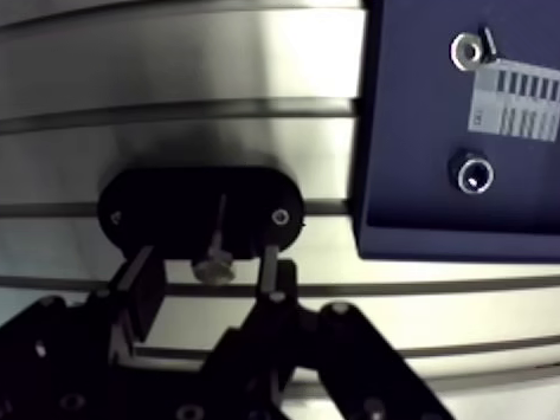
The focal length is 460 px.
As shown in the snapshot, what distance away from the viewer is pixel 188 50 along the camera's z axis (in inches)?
7.57

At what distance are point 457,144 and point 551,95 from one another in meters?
0.06

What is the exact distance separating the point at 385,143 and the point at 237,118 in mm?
69

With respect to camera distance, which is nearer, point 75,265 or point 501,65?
point 501,65

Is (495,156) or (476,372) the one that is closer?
(495,156)

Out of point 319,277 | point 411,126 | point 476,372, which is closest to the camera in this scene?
point 411,126

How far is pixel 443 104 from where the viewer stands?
192mm

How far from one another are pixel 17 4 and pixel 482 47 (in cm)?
22.2

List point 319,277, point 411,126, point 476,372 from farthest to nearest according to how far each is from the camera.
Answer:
point 476,372 > point 319,277 > point 411,126

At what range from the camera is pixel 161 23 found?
18.7 centimetres

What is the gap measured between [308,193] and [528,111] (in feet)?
0.38

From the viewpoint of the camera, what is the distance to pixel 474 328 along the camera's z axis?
0.832 ft

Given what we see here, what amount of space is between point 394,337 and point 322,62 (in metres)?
0.16

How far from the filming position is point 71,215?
0.23m

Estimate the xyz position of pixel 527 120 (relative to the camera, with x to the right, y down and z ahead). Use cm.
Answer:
(11.8, -4.4, 19.1)

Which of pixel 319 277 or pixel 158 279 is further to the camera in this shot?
pixel 319 277

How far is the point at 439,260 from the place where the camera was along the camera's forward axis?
199 millimetres

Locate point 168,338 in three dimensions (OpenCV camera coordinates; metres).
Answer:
(-0.068, 0.078, 0.263)

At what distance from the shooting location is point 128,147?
0.21 metres

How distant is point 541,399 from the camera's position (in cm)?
26.5

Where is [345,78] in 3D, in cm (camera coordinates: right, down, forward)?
(2.9, -5.9, 19.5)

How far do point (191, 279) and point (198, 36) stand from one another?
0.13 metres

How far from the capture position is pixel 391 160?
20.5cm
